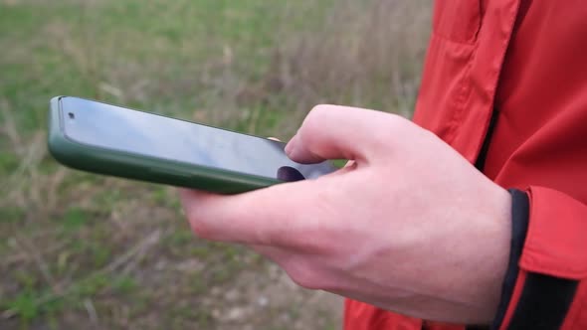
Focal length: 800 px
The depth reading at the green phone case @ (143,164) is 14 in.
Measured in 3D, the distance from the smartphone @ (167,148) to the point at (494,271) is 6 in.
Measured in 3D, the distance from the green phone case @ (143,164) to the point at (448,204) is 5 in.
